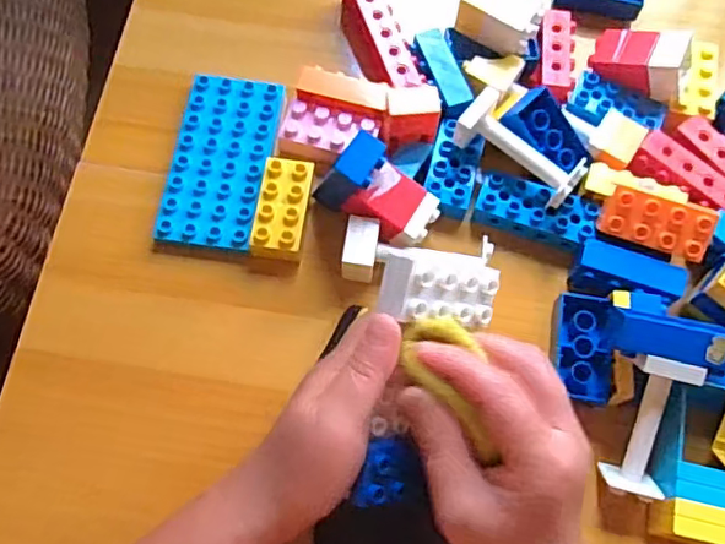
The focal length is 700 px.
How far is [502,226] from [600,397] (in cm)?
12.5

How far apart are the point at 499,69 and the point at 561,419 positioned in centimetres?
26.2

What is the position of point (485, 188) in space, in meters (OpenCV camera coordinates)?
(0.080, -0.055, 0.459)

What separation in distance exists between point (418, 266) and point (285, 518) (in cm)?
17.3

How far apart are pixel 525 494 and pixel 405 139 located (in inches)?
9.74

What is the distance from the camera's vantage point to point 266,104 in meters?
0.490

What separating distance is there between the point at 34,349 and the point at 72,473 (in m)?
0.078

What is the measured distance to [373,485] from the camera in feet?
1.149

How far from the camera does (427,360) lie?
1.098 ft

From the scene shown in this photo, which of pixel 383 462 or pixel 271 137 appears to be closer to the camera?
pixel 383 462

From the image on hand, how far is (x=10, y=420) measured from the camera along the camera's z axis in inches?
16.45

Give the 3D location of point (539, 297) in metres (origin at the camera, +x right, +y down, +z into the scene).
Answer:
(0.116, 0.017, 0.461)

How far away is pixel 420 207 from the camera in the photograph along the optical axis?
1.439 feet

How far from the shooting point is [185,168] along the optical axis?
469 mm

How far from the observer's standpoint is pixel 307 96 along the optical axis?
1.570ft

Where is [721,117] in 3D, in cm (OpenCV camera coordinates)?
(24.8, -10.7, 48.0)

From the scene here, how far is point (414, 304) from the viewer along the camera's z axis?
339mm

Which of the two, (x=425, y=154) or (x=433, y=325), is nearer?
(x=433, y=325)

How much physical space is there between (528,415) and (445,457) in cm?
4.4

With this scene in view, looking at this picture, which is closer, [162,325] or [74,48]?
[162,325]

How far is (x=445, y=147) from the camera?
46.8 centimetres

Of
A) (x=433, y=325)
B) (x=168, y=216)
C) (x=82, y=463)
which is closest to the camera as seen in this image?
(x=433, y=325)

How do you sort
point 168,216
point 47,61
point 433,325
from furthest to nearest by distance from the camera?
point 47,61
point 168,216
point 433,325
